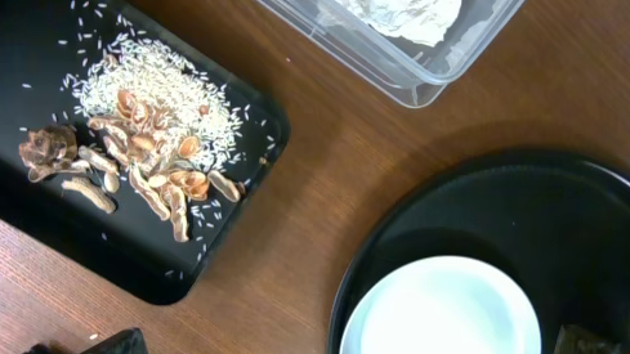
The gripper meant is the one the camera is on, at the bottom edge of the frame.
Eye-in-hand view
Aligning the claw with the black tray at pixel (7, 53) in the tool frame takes 27.6 cm left and 3.4 cm up.
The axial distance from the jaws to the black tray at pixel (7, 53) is 27.5 cm.
